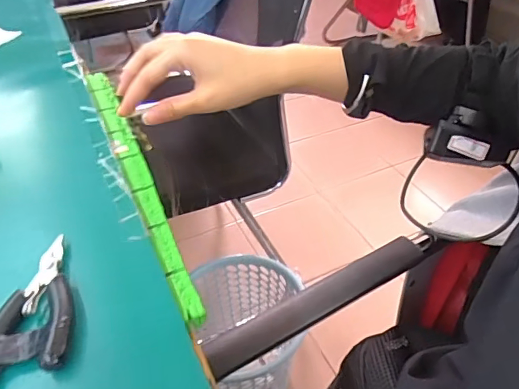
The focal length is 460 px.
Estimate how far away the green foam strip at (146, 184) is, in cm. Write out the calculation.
Endpoints: (94, 73), (200, 324)
Real size ≈ 22.9 cm
Size in the image = √((200 - 94)² + (324 - 73)²) = 272 px
Distance = focal length · real size / size in the image = 460 · 22.9 / 272 = 38.7 cm
